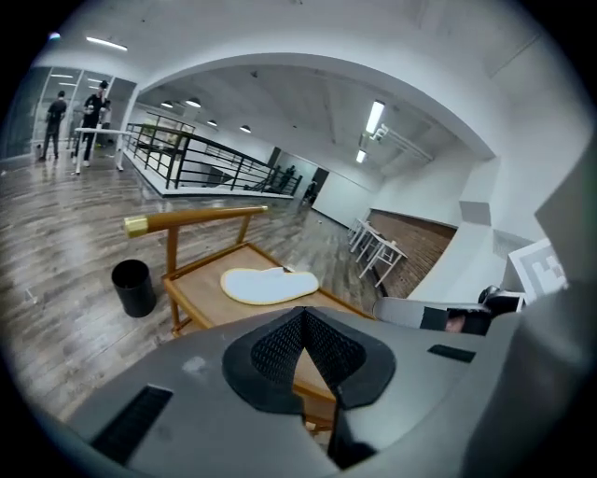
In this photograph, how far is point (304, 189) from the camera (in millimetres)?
6003

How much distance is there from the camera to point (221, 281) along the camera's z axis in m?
0.282

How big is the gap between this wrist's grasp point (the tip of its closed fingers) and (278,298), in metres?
0.243

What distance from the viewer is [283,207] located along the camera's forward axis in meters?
4.282

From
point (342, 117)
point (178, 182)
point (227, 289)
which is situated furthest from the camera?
point (342, 117)

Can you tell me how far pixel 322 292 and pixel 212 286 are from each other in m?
0.313

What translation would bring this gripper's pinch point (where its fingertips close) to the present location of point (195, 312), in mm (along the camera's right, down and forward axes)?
(-191, 73, 83)

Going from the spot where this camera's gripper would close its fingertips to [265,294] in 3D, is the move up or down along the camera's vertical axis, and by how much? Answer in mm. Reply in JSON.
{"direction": "down", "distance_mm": 76}

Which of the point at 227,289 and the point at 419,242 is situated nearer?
the point at 227,289

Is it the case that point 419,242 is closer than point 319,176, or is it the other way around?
point 419,242

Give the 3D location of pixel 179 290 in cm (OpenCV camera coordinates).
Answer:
(-23.2, 9.9, 21.0)

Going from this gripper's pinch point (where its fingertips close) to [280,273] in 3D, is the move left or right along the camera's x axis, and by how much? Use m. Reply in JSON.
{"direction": "left", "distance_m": 0.066}

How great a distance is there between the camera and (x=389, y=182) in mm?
4652

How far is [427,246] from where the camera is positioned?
164.3 centimetres

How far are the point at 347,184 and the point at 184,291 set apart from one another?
631.5cm

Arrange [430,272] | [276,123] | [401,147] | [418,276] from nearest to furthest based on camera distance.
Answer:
1. [430,272]
2. [418,276]
3. [401,147]
4. [276,123]

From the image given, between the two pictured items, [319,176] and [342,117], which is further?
[319,176]

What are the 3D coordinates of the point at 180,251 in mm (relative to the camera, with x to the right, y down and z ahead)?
(-1093, 115, 1043)

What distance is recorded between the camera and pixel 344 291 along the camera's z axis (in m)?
1.737

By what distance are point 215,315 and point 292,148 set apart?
21.214 feet

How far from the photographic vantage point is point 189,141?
155.6 centimetres

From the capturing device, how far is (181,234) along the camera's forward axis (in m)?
1.220

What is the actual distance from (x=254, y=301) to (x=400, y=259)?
263.3 centimetres

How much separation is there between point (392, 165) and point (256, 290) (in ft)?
18.384

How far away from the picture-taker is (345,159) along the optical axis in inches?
208.87

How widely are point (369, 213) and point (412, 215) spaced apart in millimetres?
3657

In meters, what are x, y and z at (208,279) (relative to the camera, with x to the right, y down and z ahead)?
(-0.209, 0.091, 0.277)
